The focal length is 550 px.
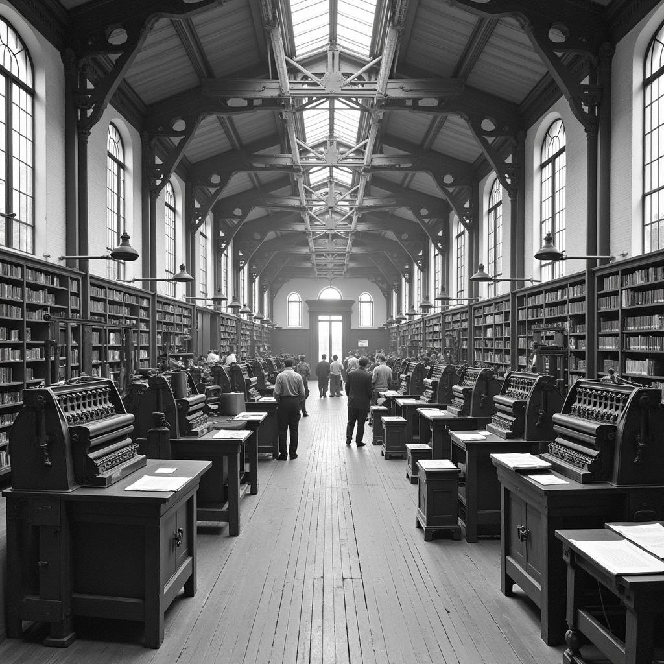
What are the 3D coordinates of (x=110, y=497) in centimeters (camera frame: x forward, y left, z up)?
(262, 105, -79)

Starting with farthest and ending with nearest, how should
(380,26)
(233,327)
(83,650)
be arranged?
1. (233,327)
2. (380,26)
3. (83,650)

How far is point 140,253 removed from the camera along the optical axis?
9.99m

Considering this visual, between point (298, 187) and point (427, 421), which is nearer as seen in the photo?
point (427, 421)

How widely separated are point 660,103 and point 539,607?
5.84m

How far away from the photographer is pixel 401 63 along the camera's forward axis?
10.1 meters

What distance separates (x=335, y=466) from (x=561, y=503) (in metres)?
4.69

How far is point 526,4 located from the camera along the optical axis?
6.98 m

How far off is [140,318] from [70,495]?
24.5 feet

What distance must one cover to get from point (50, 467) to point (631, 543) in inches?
103

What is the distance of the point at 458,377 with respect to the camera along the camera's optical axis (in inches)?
281

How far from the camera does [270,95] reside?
9.57 meters

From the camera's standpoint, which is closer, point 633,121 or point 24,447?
point 24,447

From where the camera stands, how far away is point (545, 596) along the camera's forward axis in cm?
269

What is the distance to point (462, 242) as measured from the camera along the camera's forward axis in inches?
584

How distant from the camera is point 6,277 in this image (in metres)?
5.61

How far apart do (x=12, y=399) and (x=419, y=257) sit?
15.2 metres

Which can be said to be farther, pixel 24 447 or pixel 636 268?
pixel 636 268

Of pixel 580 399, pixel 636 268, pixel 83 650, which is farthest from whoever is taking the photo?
pixel 636 268

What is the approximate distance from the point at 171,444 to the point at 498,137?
853 centimetres

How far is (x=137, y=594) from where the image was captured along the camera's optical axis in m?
2.75

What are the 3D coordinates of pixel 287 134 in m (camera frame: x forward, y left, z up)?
(12.77, 1.03, 4.56)

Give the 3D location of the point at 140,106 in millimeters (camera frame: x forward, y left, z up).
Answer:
(9641, 3343, 3931)
